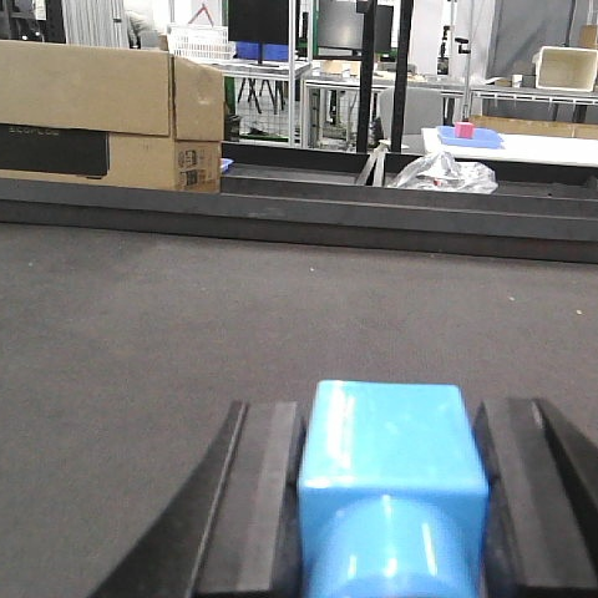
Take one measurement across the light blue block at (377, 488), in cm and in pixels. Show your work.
Actual size ≈ 2.7 cm
Endpoints: (298, 488), (487, 488)
Apparent size = 487 - 298 = 189 px
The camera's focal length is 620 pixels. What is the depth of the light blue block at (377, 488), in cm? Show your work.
Distance from the camera = focal length × actual size / apparent size = 620 × 2.7 / 189 = 8.9 cm
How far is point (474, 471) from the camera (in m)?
0.09
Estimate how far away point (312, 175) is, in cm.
185.0
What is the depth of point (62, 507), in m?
0.48
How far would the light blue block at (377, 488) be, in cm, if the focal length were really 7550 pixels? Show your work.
Distance from the camera = focal length × actual size / apparent size = 7550 × 2.7 / 189 = 107.9 cm
